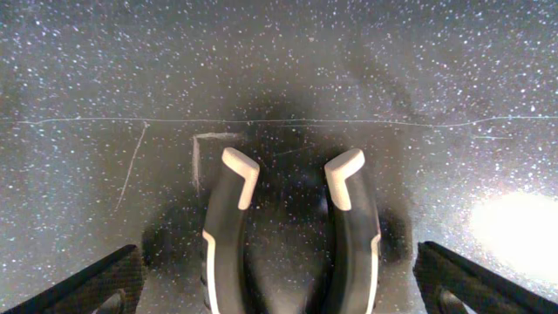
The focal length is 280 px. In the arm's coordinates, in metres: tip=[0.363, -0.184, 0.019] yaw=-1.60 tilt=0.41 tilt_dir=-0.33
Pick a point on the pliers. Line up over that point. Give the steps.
Pliers: pixel (228, 228)
Going straight down, the gripper lands at: (273, 256)
Error right in the picture ≈ -0.014 m
Error up in the picture ≈ 0.017 m
Picture right, in the arm's axes = (cos(yaw), sin(yaw)) = (cos(-1.60), sin(-1.60)) = (-0.029, -1.000)
Picture up, in the arm's axes = (-sin(yaw), cos(yaw)) = (1.000, -0.029)
Move = error right · picture right + error up · picture up = -0.014 · (-0.029, -1.000) + 0.017 · (1.000, -0.029) = (0.017, 0.014) m
New position = tip + move = (0.363, -0.184) + (0.017, 0.014) = (0.380, -0.170) m
Distance to move = √(0.017² + 0.014²) = 0.022 m
Lined up before moving (within 0.02 m)? 0.022 ≥ 0.02, so no
